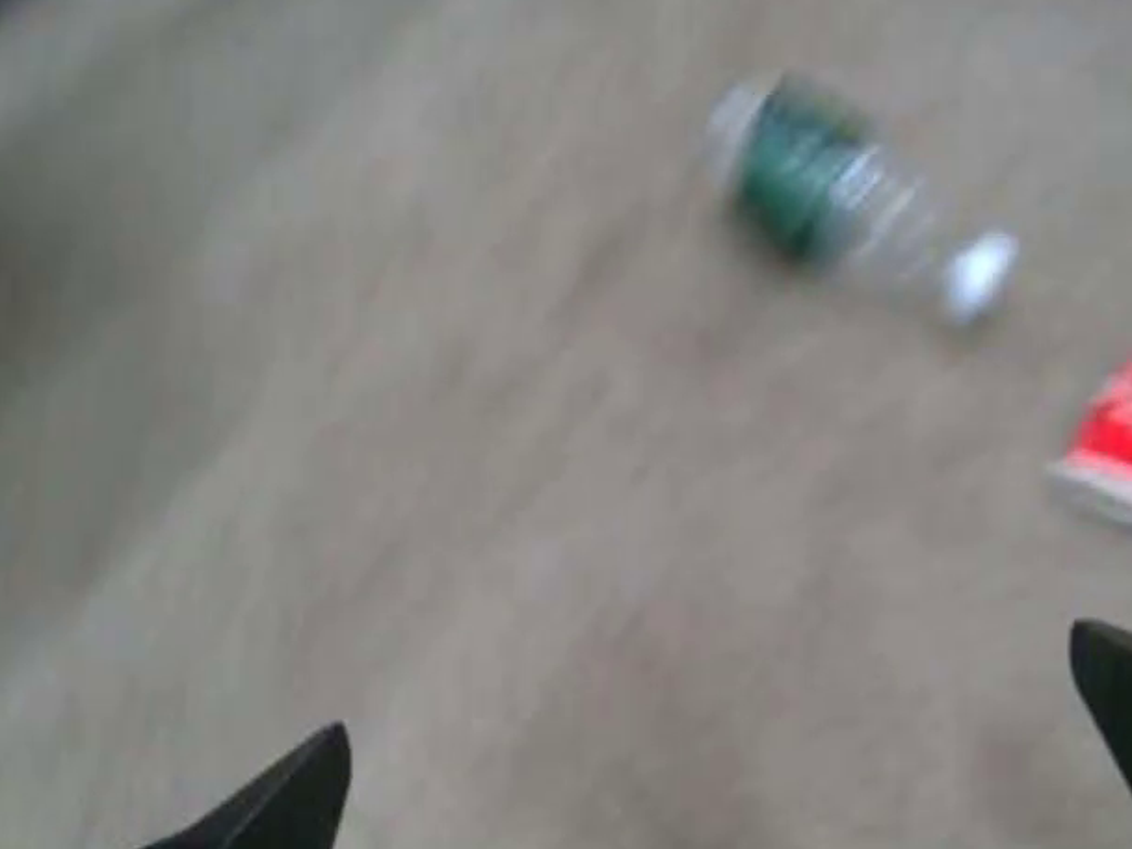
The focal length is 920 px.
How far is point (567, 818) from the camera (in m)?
0.38
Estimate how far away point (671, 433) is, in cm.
47.5
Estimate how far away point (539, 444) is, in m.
0.48
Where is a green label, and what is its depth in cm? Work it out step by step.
Location: (809, 140)
Endpoints: (745, 157), (837, 180)
Size in the image = sqrt((837 - 745)**2 + (180 - 157)**2) = 95 px
Real size ~ 5.0 cm
Depth = focal length * real size / size in the image = 920 * 5.0 / 95 = 48.4 cm
